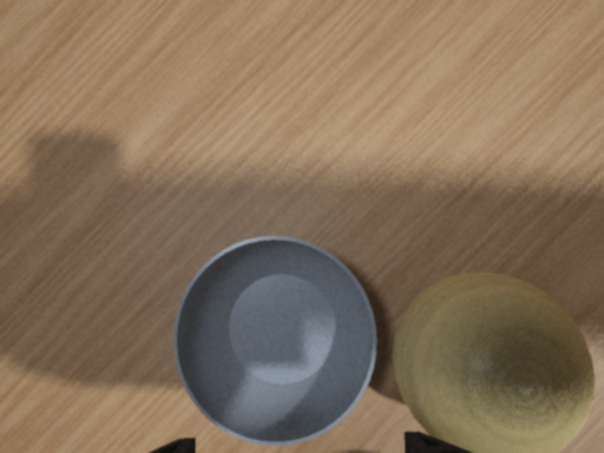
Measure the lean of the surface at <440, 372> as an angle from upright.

49°

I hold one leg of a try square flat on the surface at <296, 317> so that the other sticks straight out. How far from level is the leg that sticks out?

90°

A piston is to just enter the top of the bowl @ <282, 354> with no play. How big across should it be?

3.1in

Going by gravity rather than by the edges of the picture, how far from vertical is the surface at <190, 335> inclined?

21°

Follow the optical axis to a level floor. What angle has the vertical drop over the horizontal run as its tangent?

83°

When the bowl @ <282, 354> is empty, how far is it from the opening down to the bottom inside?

1.0in

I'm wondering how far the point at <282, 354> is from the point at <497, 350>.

3.8in

